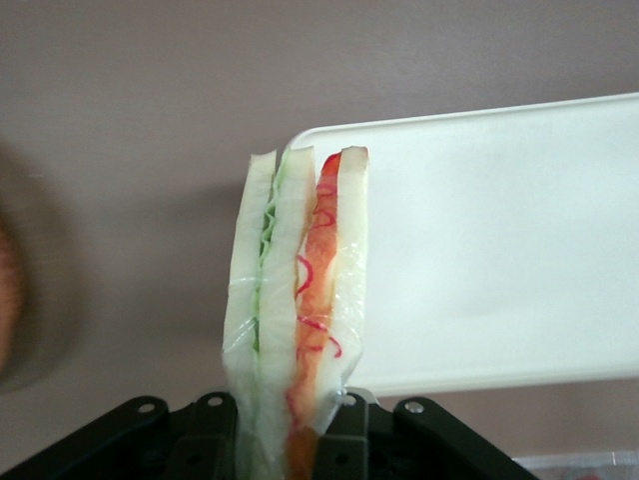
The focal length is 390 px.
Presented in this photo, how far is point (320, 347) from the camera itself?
11.0 cm

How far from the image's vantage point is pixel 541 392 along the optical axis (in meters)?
0.402

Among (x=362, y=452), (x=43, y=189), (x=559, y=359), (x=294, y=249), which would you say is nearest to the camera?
(x=362, y=452)

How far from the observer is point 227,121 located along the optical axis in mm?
332

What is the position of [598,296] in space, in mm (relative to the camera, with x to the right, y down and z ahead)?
(265, 49, 369)

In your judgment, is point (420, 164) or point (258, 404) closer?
point (258, 404)

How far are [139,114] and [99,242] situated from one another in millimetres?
126

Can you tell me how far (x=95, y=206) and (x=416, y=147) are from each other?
0.296 metres

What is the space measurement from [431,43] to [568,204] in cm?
18.6

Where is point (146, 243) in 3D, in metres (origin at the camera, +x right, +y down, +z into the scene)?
(-0.166, -0.002, 0.364)

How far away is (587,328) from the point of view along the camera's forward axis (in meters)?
0.379

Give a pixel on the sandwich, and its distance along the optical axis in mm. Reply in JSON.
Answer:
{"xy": [298, 300], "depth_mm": 117}

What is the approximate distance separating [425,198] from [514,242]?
0.309 ft

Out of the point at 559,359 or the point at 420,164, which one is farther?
the point at 559,359

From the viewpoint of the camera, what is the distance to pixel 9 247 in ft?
1.148

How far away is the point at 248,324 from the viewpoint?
117mm

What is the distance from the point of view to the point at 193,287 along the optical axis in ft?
1.235

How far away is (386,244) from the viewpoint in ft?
1.173
